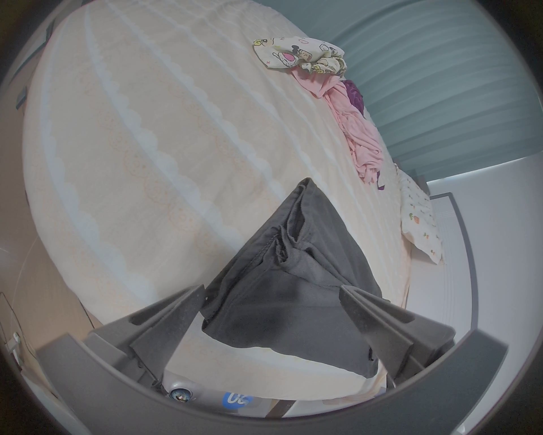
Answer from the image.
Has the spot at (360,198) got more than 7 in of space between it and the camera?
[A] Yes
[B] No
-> [A]
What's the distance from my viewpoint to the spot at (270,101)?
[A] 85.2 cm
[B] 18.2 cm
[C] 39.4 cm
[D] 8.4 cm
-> [B]
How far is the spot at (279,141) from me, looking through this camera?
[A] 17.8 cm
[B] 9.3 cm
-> [A]
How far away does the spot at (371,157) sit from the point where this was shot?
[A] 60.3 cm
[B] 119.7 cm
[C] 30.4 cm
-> [C]
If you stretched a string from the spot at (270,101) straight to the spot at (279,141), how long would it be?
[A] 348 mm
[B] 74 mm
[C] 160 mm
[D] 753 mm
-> [B]
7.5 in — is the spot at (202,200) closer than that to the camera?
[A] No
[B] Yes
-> [B]
